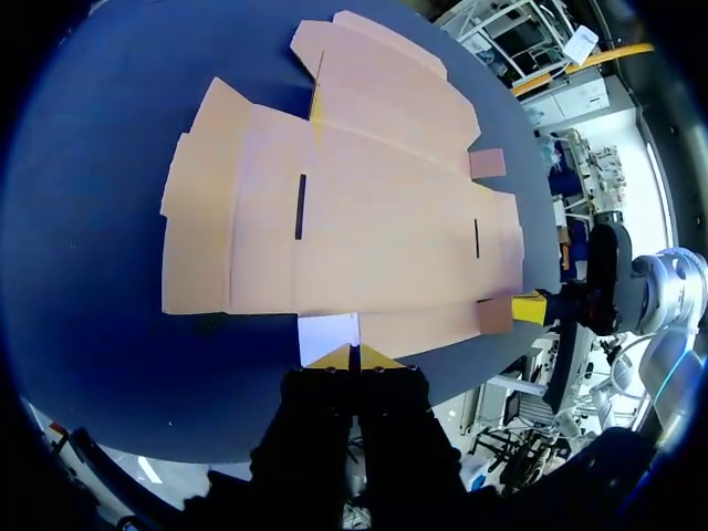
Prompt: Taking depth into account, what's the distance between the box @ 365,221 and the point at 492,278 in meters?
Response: 0.179

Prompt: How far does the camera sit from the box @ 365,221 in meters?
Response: 0.165

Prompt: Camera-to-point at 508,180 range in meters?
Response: 0.299

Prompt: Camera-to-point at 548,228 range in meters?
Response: 0.402

